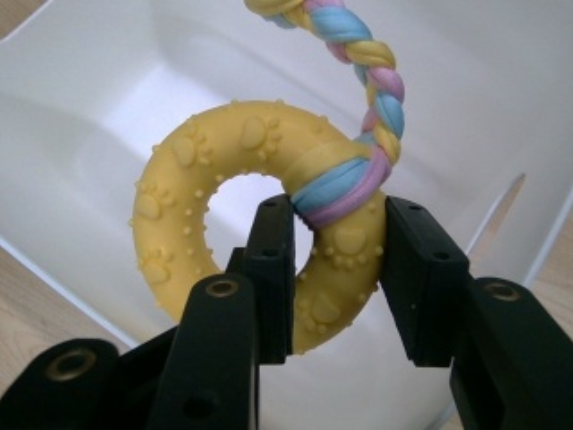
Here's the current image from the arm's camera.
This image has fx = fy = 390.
I want to know how far pixel [219, 20] is from pixel [106, 124]. [inches] Digits only.
Answer:
4
Pixel [45, 156] closer than 20 in to the lens?
Answer:
yep
How far away from the viewer does pixel [219, 20] sit (inches)? Digits only.
Answer:
12
Depth check: is pixel [197, 326] in front of pixel [117, 40] from the camera's point of view?
Answer:
yep
Find the distance between pixel [45, 156] and pixel [197, 326]. [inches] Digits only.
Answer:
10
Can you estimate how far pixel [81, 52] is from pixel [367, 362] (inches)? Digits only.
Answer:
10
